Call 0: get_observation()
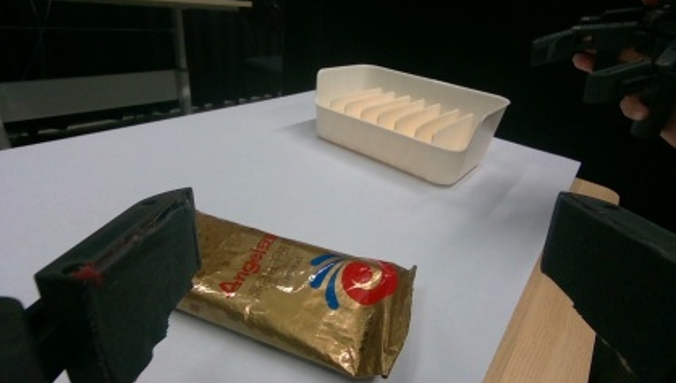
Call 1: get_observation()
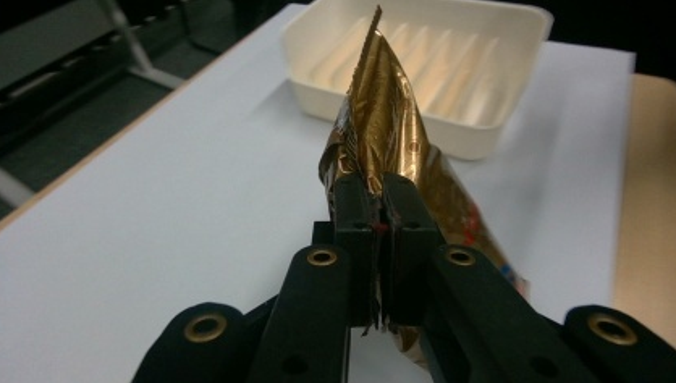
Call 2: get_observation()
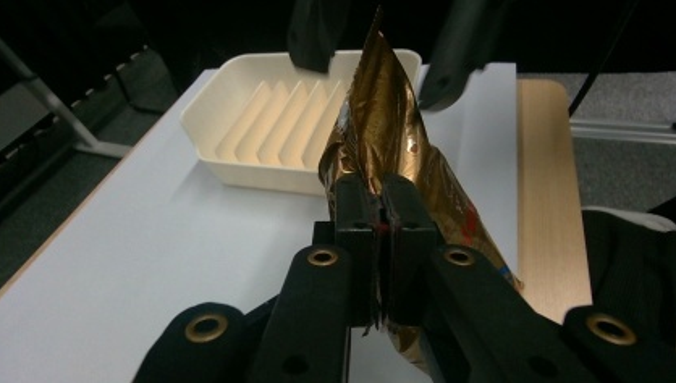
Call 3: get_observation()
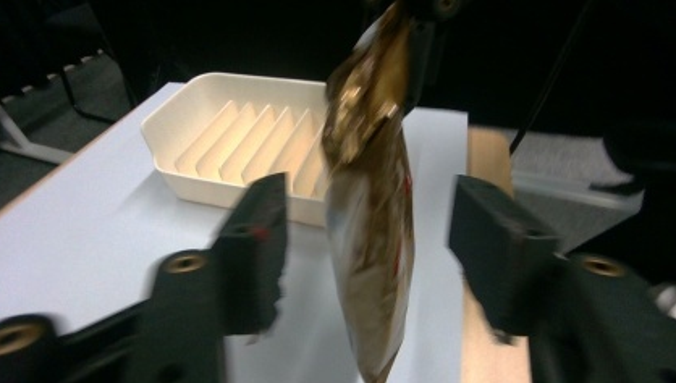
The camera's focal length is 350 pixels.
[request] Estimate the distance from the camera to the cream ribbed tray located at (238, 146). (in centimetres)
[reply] 35.9
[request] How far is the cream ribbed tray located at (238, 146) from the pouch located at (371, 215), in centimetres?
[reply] 27.7
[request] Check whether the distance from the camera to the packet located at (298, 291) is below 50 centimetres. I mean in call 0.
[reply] yep
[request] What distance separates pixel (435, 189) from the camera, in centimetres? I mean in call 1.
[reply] 12.0
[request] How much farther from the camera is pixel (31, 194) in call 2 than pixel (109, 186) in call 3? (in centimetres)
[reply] 112.3
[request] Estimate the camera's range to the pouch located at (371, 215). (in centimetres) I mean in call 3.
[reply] 11.2
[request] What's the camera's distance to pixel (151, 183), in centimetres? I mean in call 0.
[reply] 35.1
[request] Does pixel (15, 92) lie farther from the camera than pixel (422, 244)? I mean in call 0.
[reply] yep
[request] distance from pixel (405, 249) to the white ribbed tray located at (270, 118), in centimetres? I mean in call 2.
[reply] 33.8
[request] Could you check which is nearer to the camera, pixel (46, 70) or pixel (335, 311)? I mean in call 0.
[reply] pixel (335, 311)
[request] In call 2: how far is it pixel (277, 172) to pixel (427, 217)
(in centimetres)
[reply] 28.0
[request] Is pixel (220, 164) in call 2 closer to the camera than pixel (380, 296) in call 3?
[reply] nope
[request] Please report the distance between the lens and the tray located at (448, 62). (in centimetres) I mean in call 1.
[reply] 35.3
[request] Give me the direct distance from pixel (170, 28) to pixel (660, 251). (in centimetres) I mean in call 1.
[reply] 228.5
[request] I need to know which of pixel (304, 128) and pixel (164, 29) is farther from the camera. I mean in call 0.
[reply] pixel (164, 29)
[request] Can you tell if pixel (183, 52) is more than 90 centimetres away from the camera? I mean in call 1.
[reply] yep
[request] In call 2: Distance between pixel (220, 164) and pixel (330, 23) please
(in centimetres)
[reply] 25.7
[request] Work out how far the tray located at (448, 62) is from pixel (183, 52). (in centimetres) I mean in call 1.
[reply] 178.0
